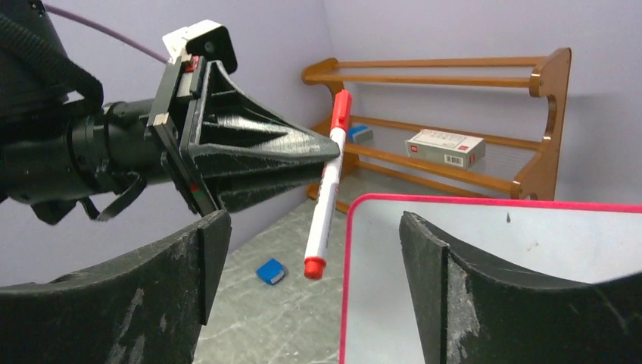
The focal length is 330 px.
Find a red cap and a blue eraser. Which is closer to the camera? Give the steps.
Red cap: pixel (344, 98), depth ≈ 22.4 cm
Blue eraser: pixel (270, 272), depth ≈ 62.8 cm
Comparison: 22.4 < 62.8
Closer to the camera: red cap
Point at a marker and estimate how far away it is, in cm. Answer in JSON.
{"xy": [328, 189], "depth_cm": 17.7}
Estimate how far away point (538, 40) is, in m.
0.502
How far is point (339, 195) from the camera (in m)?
0.834
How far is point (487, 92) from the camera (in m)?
0.590
